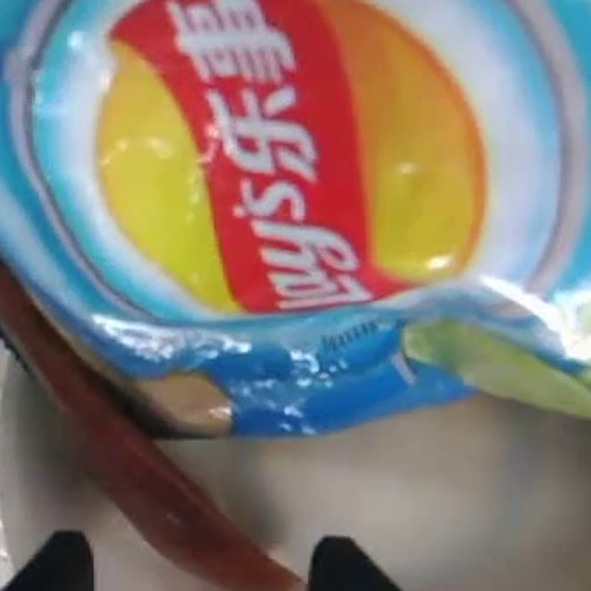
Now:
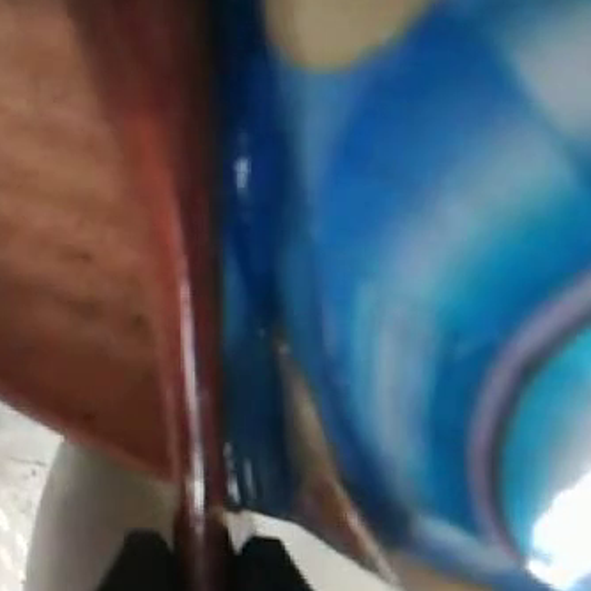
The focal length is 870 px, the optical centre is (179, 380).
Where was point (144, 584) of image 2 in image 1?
on the gripper
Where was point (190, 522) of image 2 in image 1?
moved
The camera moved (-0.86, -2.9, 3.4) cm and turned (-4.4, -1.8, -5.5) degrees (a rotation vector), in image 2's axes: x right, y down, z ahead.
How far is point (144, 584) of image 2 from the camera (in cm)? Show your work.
Same point in image 1: it moves with the camera, so can't triangulate
Depth ≈ 9.8 cm
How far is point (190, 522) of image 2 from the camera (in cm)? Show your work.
Same point in image 1: it moved, so can't triangulate
Depth ≈ 11.5 cm
